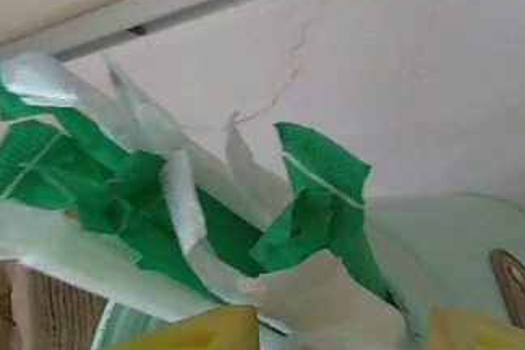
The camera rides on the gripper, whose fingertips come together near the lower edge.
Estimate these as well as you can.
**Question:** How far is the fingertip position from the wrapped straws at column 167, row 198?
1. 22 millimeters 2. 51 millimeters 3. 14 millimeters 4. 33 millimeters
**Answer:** 4.

